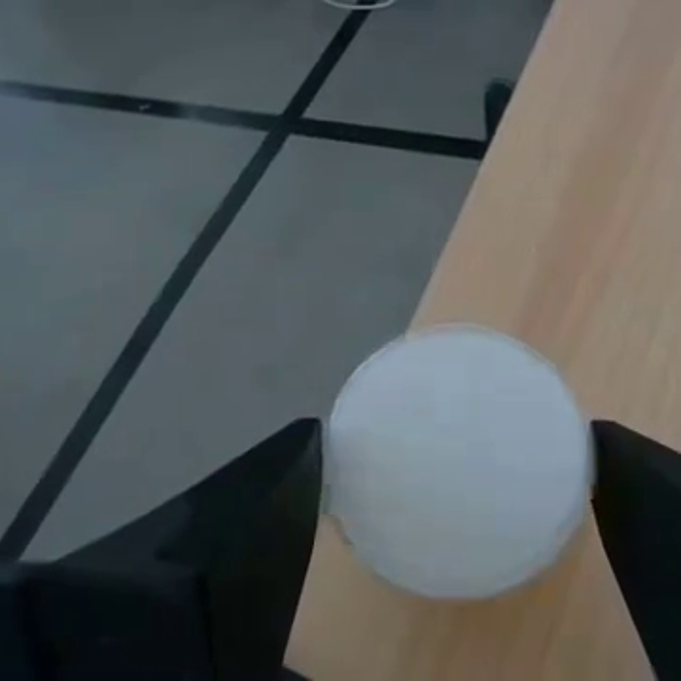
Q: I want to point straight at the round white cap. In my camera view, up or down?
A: Up.
